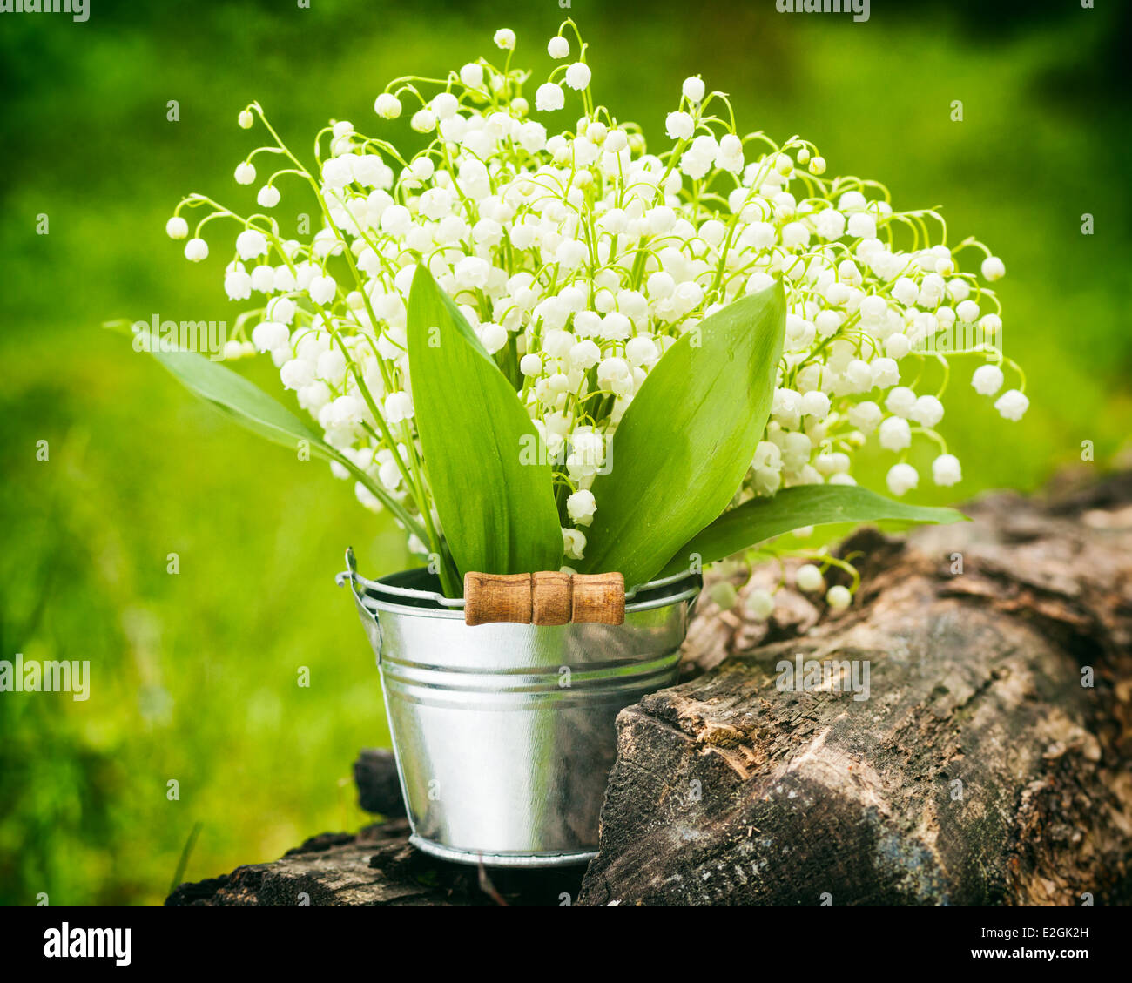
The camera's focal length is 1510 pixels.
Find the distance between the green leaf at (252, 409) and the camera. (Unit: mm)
440 mm
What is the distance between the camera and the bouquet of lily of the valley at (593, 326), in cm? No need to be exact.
39 cm
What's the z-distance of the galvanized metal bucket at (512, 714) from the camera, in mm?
410 mm
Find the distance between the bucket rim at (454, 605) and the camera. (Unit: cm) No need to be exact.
41 cm
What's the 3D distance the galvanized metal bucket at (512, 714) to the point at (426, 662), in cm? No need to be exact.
3 cm
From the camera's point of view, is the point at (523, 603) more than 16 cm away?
yes
